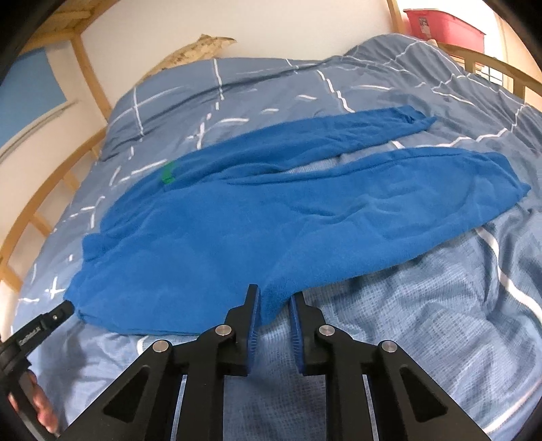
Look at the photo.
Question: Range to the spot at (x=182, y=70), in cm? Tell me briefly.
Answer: It's about 55.8 centimetres away.

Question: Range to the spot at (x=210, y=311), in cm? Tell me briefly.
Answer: It's about 13.7 centimetres away.

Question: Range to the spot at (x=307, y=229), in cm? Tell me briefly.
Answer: It's about 16.7 centimetres away.

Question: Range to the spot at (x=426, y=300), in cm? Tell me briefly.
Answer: It's about 10.5 centimetres away.

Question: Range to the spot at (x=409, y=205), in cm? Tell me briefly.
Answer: It's about 15.0 centimetres away.

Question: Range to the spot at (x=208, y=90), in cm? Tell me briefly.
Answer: It's about 61.1 centimetres away.

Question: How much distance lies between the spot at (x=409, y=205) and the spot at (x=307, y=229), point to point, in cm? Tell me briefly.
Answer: It comes to 9.3 centimetres.

